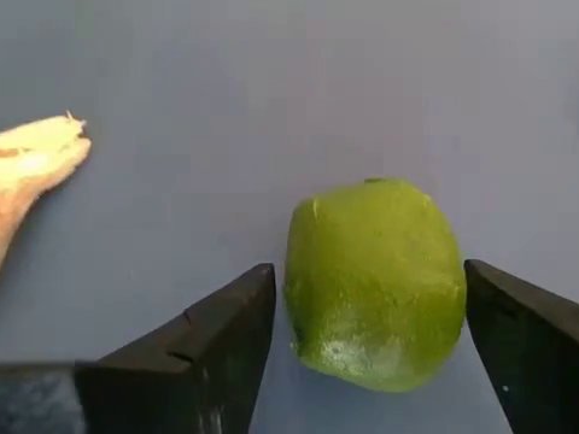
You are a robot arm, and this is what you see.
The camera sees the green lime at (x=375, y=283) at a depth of 8.5 cm.
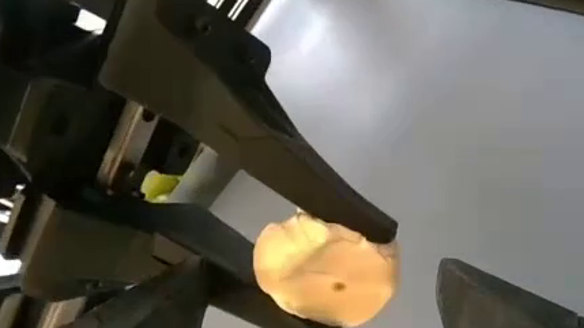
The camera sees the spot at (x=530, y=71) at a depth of 34.1 cm.
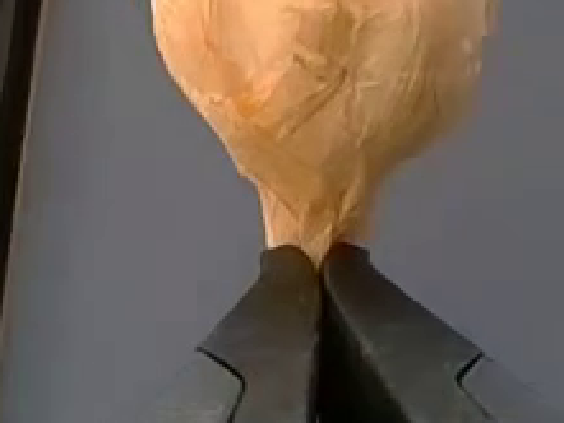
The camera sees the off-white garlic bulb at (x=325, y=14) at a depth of 9.7 cm.
